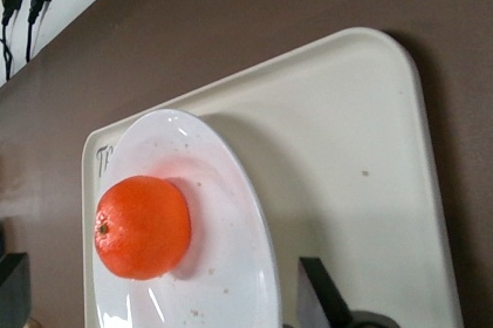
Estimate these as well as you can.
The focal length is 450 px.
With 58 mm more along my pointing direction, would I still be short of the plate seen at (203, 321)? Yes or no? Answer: Yes.
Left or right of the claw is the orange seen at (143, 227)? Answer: Left.
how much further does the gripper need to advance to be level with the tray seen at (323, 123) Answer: 87 mm.
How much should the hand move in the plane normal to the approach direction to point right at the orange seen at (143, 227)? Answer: Left: 23 mm and down: 38 mm.
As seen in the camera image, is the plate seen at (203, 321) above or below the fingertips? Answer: Below.
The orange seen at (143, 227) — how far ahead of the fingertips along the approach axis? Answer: 128 mm.
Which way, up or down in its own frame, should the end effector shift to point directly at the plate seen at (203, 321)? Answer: Down.
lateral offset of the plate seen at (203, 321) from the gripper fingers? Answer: Right: 16 mm.
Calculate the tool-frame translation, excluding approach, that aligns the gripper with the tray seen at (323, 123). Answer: Right: 80 mm and up: 38 mm.
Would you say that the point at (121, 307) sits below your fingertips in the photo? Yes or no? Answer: Yes.
